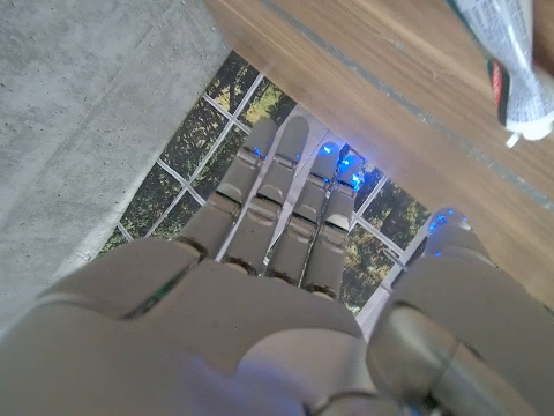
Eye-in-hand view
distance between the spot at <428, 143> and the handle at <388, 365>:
no handle visible
the toothpaste tube z-depth:
0.138 m
